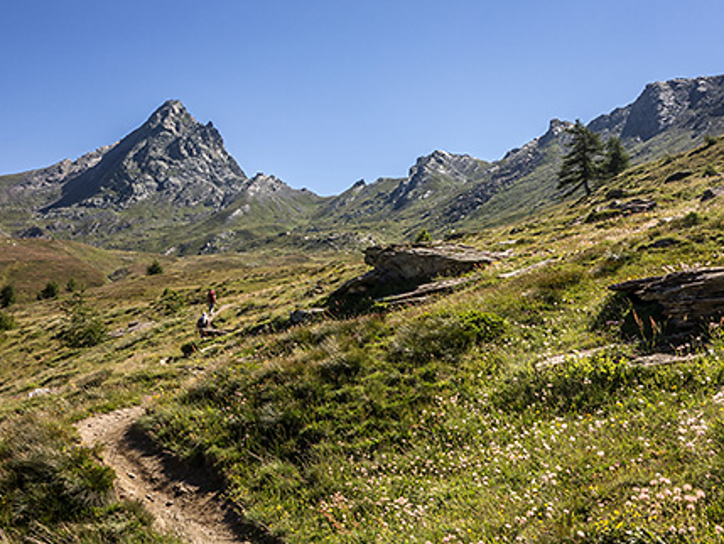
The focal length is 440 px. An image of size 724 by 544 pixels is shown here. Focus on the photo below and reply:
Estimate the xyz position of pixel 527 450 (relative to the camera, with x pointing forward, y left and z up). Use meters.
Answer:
(8.24, -3.01, -3.22)

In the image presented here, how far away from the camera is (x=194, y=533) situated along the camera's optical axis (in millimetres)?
9134

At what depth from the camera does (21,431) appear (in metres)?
11.3

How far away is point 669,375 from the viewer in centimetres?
868

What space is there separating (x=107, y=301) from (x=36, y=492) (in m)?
76.1

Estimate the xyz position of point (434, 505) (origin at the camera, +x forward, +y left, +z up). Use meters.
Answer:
(7.94, -1.25, -4.05)

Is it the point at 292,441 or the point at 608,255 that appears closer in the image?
the point at 292,441

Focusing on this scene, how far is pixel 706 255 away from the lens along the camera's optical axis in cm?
1450

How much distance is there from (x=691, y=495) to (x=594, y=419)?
2760mm

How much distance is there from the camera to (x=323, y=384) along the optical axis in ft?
39.9

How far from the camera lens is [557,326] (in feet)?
42.4

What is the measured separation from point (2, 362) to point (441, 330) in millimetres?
52565

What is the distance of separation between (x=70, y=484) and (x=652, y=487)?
10885 millimetres

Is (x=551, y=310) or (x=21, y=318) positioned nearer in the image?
(x=551, y=310)

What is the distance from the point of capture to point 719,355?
28.7 ft

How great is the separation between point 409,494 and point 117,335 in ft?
152

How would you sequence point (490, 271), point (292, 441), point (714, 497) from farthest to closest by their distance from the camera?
point (490, 271)
point (292, 441)
point (714, 497)

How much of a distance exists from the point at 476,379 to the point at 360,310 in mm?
12787

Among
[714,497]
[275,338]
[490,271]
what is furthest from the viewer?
[490,271]

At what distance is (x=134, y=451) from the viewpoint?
1207 cm

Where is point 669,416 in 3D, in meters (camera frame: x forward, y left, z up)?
(7.47, -5.08, -2.36)

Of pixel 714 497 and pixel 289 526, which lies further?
pixel 289 526

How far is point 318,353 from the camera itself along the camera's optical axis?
13.3 m
